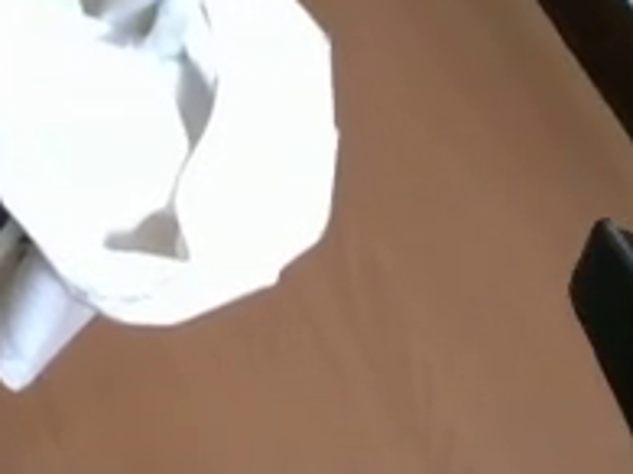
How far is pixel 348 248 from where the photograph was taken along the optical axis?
919mm

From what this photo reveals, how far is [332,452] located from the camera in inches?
32.36

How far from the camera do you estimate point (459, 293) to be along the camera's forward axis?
92.0 centimetres

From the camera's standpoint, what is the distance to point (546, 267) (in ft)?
3.125

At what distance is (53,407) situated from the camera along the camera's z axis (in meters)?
0.789

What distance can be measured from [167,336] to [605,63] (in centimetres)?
51.3

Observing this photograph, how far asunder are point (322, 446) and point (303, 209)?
0.329 meters

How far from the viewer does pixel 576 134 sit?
3.403 ft

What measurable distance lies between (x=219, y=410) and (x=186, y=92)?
0.360 m

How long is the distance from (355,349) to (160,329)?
0.523 feet

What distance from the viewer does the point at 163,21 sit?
52.6cm

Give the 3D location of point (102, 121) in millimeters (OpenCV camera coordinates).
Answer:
(-105, -56, 509)

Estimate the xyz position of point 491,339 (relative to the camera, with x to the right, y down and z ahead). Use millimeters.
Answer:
(140, 86, 904)

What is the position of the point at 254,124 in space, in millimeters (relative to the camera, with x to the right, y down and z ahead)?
(-32, -54, 523)

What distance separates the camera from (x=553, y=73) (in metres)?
1.074

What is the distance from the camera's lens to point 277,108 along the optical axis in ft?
1.722

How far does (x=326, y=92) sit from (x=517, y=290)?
44.9 cm

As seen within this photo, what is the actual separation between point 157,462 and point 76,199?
0.341 meters
